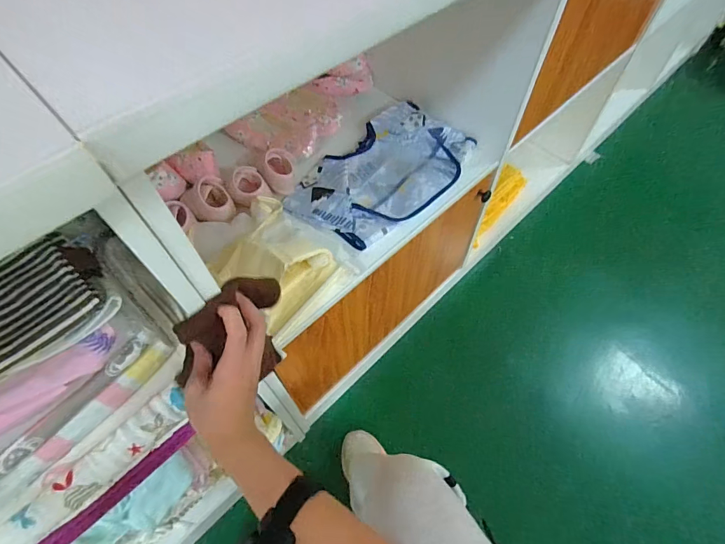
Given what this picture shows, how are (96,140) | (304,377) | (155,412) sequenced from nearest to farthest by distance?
(96,140) < (155,412) < (304,377)

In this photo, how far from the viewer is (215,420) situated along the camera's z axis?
370 mm

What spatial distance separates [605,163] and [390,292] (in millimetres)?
2227

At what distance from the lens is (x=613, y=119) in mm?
1425

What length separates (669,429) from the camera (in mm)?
981

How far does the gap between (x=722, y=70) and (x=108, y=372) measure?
8.437 ft

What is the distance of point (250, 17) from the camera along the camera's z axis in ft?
2.514

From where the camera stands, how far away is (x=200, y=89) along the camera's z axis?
784 mm

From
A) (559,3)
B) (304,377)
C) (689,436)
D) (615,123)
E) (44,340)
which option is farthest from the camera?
(615,123)

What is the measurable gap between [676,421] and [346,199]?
991 millimetres

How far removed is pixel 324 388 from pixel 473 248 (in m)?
0.530

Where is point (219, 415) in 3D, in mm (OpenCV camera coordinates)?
(-135, 135, 371)

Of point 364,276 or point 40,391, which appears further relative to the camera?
point 364,276

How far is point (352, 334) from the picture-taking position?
763mm

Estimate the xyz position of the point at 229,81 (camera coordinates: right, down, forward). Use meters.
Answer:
(-0.273, -0.392, 0.807)

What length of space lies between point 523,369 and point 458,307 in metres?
0.274

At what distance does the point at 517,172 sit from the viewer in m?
1.163

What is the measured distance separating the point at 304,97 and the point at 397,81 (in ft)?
0.655

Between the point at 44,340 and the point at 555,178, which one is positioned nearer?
the point at 44,340

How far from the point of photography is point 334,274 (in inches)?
24.51

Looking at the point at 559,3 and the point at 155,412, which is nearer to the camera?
the point at 155,412

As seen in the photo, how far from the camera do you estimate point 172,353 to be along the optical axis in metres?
0.459

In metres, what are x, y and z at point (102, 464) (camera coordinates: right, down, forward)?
(-0.292, 0.216, 0.443)
